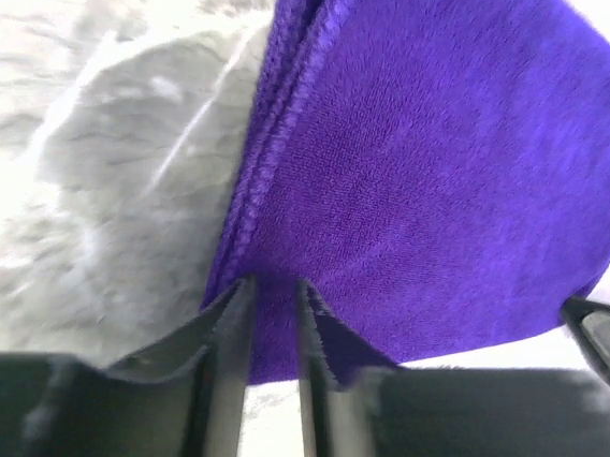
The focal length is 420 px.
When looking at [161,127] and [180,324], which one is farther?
[180,324]

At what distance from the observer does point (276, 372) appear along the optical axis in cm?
17.6

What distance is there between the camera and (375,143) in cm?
15.5

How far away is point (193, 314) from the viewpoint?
150 millimetres

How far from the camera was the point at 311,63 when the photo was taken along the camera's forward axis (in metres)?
0.127

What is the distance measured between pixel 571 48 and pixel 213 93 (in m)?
0.165

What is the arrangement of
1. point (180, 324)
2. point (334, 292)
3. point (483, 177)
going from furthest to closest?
point (483, 177)
point (334, 292)
point (180, 324)

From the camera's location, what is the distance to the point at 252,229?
5.50 inches

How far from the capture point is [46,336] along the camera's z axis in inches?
4.85

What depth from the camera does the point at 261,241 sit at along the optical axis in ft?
0.476

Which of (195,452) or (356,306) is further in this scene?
(356,306)

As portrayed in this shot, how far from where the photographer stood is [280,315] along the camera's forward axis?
0.164 m

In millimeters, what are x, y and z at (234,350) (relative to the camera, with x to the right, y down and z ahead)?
(-16, 28, 95)

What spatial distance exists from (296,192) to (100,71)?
70 mm

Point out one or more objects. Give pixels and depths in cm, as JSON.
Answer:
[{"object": "towel", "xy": [431, 170], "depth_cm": 17.7}]

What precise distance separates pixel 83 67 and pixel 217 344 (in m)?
0.076

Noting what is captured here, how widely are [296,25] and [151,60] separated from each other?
4.4cm

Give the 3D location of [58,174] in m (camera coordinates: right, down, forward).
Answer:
(-0.065, -0.014, 0.109)
